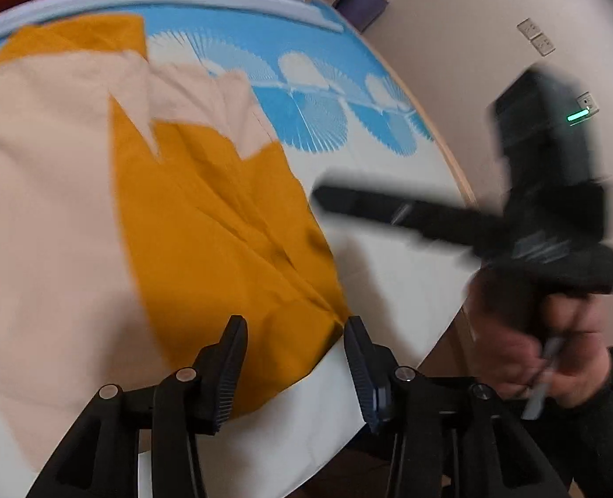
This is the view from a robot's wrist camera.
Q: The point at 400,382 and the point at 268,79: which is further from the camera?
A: The point at 268,79
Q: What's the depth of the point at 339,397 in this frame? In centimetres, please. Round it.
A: 29 centimetres
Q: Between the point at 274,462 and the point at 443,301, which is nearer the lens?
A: The point at 274,462
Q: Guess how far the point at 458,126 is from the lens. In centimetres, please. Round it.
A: 93 centimetres
